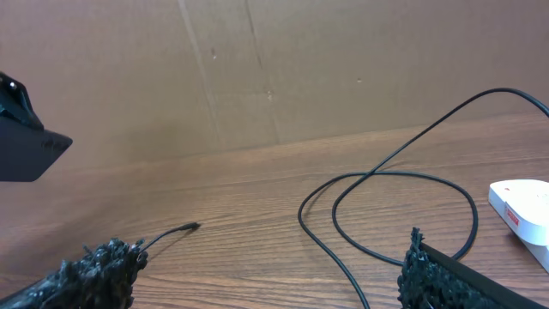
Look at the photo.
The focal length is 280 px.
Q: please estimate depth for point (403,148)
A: ~0.499 metres
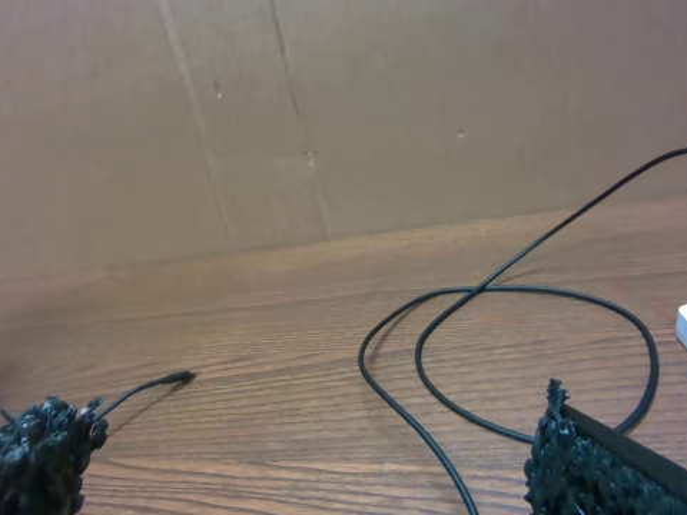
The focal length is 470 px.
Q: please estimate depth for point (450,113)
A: ~0.563 metres
